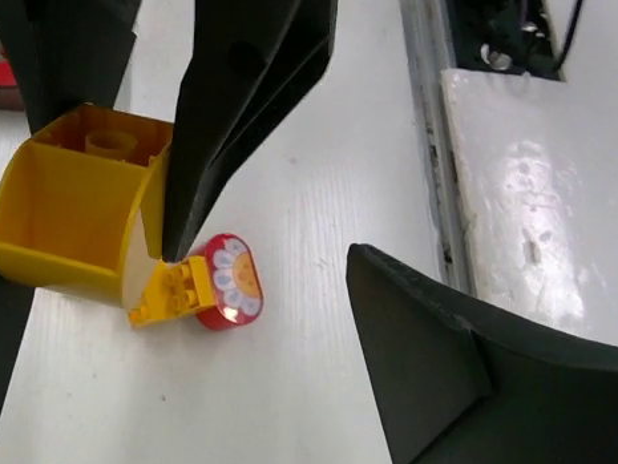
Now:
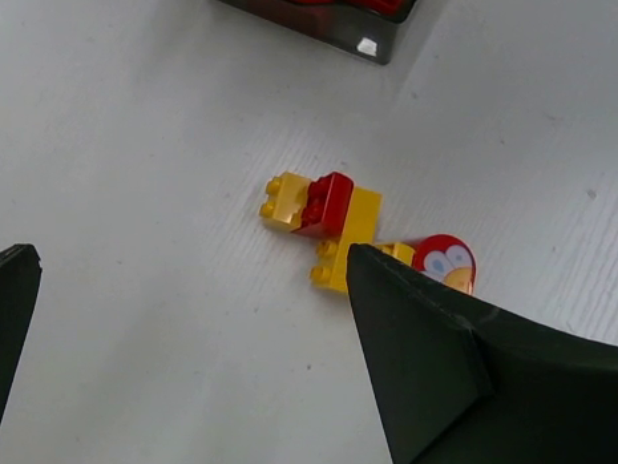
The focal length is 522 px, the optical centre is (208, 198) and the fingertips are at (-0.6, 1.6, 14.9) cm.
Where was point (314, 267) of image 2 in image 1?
[130, 311]
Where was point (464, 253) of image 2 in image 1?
[237, 242]
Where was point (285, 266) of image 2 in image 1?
[102, 323]
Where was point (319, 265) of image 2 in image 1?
[135, 306]
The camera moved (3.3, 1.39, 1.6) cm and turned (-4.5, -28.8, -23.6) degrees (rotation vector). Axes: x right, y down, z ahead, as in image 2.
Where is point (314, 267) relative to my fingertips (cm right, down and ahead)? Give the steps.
Same point in image 1: (130, 311)
Lens distortion: small
Corrected for the turn = (130, 311) rotated by (4.5, 28.8, 23.6) degrees = (360, 286)
Disparity in x = 360 − 314 = 46 px
Pixels from centre = 360 − 208 = 152 px
Depth = (focal length × move right − pixels from centre × move ahead) / disparity = (522 × 3.3 − 152 × 1.6) / 46 = (1722.6 − 243.2) / 46 = 1479.4 / 46 = 32.2 cm
Right of the camera = (x − centre x) × depth / focal length = (314 − 208) × 32.2 / 522 = 6.5 cm
Down from the camera = (y − centre y) × depth / focal length = (267 − 198) × 32.2 / 522 = 4.3 cm
From the fingertips = (right, down, depth) − fingertips = (6.5, 4.3, 32.2) − (-0.6, 1.6, 14.9) = (7.1, 2.7, 17.3) cm
If I closed now, would that point be between the fingertips? no
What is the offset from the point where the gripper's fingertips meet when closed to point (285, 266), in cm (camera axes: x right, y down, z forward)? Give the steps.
Same point in image 1: (102, 323)
Lens distortion: small
Corrected for the turn = (102, 323) rotated by (4.5, 28.8, 23.6) degrees = (329, 283)
Disparity in x = 329 − 285 = 44 px
Pixels from centre = 329 − 208 = 121 px
Depth = (focal length × move right − pixels from centre × move ahead) / disparity = (522 × 3.3 − 121 × 1.6) / 44 = (1722.6 − 193.6) / 44 = 1529 / 44 = 34.8 cm
Right of the camera = (x − centre x) × depth / focal length = (285 − 208) × 34.8 / 522 = 5.1 cm
Down from the camera = (y − centre y) × depth / focal length = (266 − 198) × 34.8 / 522 = 4.5 cm
From the fingertips = (right, down, depth) − fingertips = (5.1, 4.5, 34.8) − (-0.6, 1.6, 14.9) = (5.7, 2.9, 19.9) cm
If I closed now, would that point be between the fingertips? no
